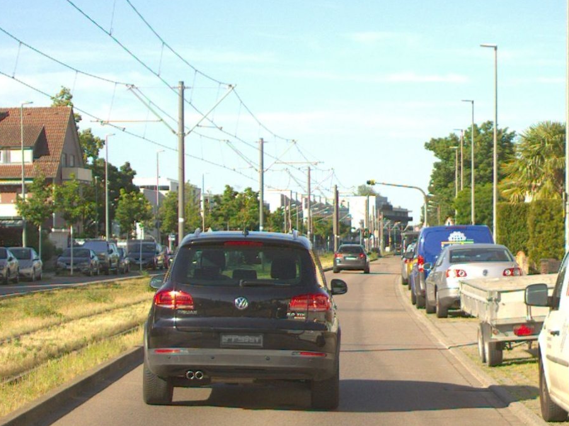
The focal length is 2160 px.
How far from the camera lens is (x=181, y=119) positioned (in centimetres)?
7665

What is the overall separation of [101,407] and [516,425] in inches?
154

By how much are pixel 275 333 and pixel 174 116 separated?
5760cm

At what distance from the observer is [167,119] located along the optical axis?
76.6 meters

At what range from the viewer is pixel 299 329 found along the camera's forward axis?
63.0 ft

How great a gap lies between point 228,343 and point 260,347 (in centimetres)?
37

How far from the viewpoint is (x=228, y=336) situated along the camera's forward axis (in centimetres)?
1909

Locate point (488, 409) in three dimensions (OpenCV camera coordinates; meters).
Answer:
(1.99, 1.92, 21.09)

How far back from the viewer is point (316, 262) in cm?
1947

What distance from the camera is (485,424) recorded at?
19.3m

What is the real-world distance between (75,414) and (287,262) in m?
2.33

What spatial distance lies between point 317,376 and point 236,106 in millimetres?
57587

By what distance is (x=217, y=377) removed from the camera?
19.3 metres

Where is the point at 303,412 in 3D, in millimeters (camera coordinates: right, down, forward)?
(175, 1857, 20179)

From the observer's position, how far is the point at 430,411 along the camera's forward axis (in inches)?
809

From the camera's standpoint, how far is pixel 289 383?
63.0 ft

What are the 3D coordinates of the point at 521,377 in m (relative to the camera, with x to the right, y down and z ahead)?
(2.77, 1.92, 25.23)

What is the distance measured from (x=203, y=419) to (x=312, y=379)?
3.41ft
